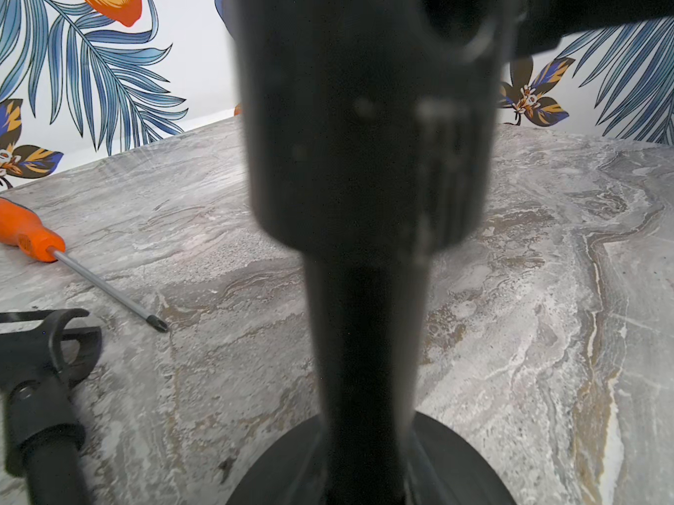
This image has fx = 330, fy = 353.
the screwdriver @ column 11, row 224 depth along approach from the fingertips:
186 mm
the screwdriver @ column 11, row 224 lateral side relative to the gripper:
Left
